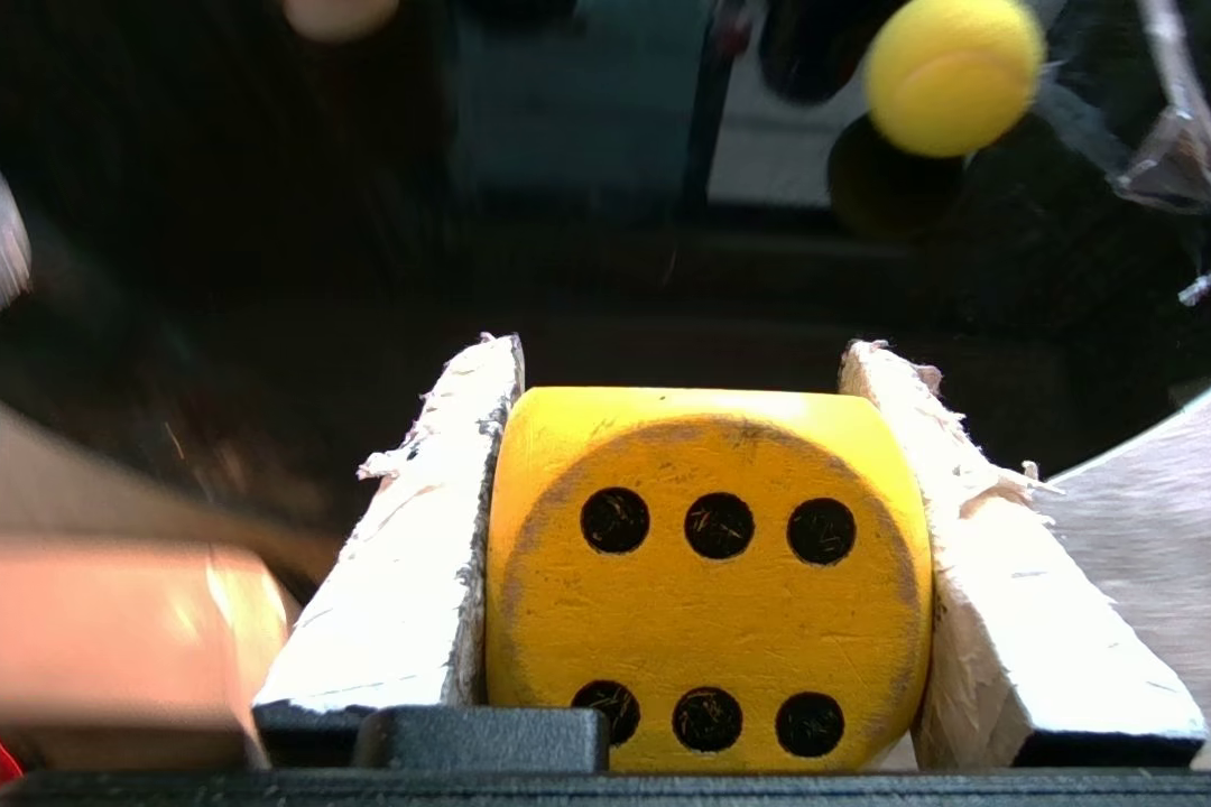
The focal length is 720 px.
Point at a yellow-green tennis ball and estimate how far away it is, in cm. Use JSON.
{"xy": [957, 52], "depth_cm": 27.9}
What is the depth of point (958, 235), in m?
0.31
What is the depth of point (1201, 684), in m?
0.66
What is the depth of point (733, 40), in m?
0.35
